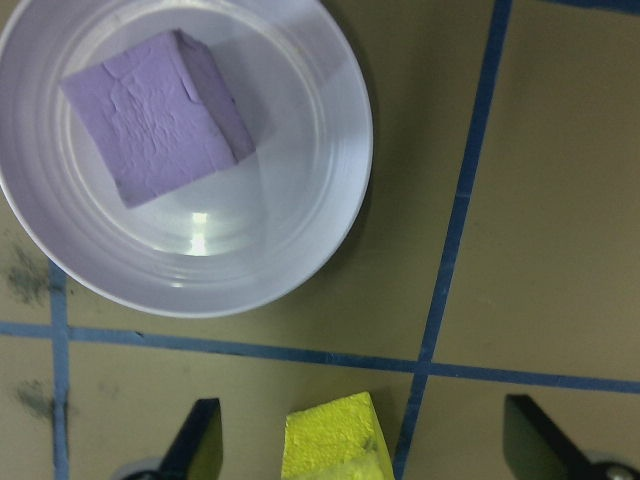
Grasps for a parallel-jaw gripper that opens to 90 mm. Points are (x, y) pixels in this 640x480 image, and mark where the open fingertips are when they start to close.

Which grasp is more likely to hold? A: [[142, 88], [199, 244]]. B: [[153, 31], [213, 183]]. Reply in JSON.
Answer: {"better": "B", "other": "finger_hits_object"}

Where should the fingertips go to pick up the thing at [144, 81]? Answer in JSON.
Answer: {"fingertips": [[160, 206], [181, 22]]}

